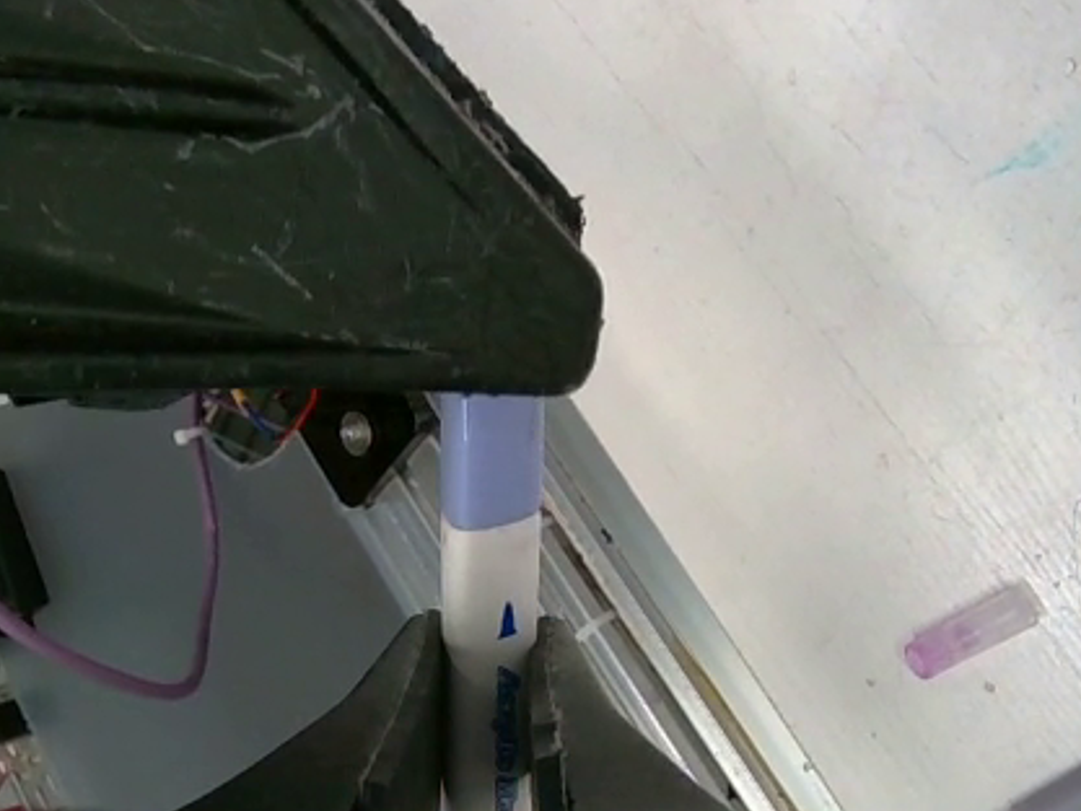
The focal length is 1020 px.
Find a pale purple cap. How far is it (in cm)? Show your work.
Pixel: (1004, 615)
Edge pixels: (909, 662), (1036, 598)
Size in the image = √((1036 - 909)² + (662 - 598)²) = 142 px
Actual size ≈ 4.2 cm
Depth = focal length × actual size / size in the image = 1020 × 4.2 / 142 = 30.2 cm
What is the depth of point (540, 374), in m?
0.101
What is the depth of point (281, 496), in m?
0.514
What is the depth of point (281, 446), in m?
0.503
